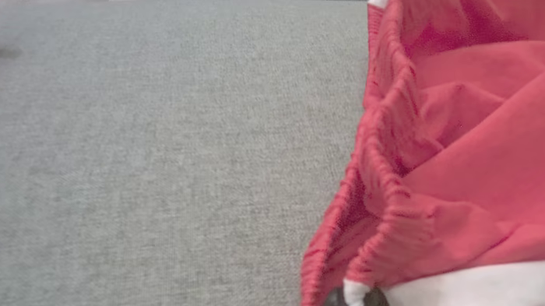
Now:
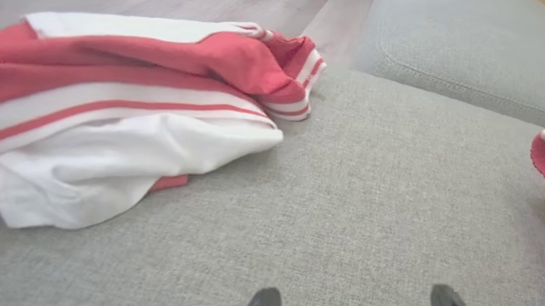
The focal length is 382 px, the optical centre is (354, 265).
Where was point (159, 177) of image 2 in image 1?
out of view
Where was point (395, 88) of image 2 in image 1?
[154, 5]
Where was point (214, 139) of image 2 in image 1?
out of view
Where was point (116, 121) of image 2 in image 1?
out of view
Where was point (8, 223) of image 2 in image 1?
out of view
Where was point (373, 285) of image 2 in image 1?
out of view
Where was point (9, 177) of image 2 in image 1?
out of view
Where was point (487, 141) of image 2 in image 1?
[296, 38]
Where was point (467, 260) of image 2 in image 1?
[263, 259]
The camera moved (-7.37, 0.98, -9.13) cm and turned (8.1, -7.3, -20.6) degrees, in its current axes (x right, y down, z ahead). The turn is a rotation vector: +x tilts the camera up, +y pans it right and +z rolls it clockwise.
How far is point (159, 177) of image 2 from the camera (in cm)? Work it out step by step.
Match in image 1: out of view, so can't triangulate
Estimated depth: about 18.8 cm
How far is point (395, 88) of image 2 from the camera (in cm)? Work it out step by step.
Match in image 1: (154, 5)
Lens distortion: too large to triangulate
Estimated depth: about 35.8 cm
